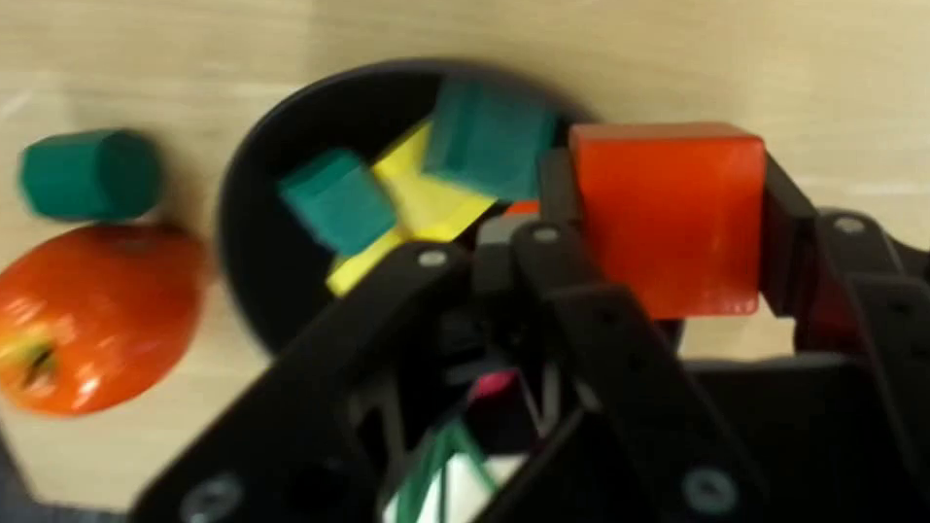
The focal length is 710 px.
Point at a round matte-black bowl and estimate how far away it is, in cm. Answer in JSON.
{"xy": [360, 108], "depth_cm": 26.4}
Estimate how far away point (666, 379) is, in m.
0.081
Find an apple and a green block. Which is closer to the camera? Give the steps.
Apple: pixel (87, 310), depth ≈ 27.5 cm
Green block: pixel (333, 195), depth ≈ 24.8 cm
Depths: 24.8 < 27.5
Closer: green block
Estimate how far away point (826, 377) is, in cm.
9.1
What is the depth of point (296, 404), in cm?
8.5
